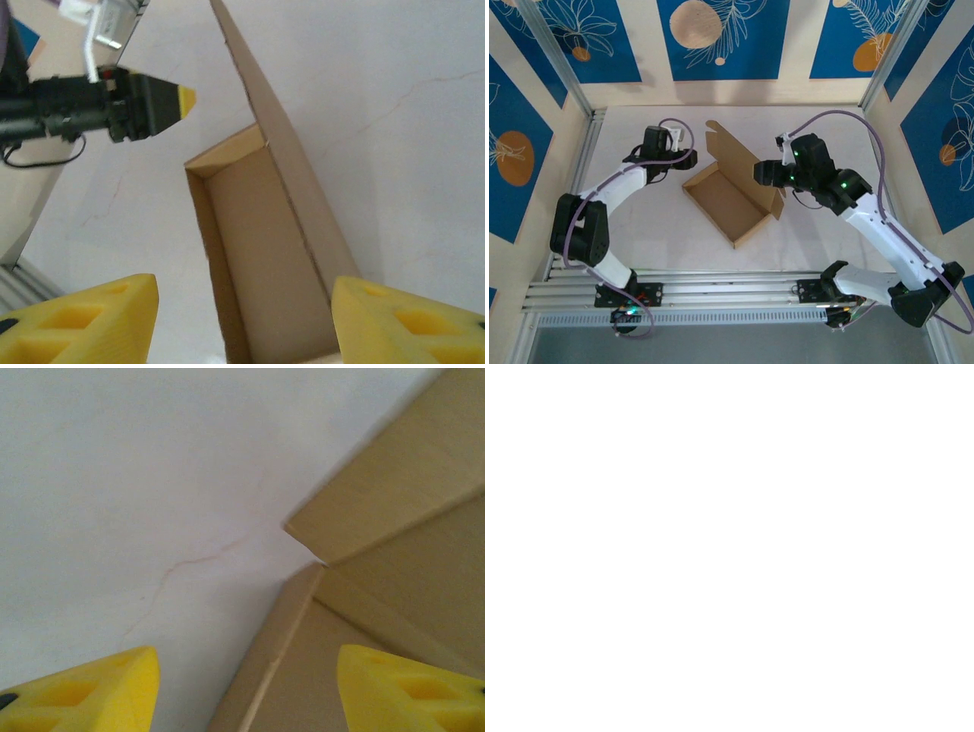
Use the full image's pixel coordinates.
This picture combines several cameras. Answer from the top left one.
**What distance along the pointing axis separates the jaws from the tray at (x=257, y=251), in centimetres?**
approx. 24.0 centimetres

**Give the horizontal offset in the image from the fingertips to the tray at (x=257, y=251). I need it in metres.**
0.019 metres to the right

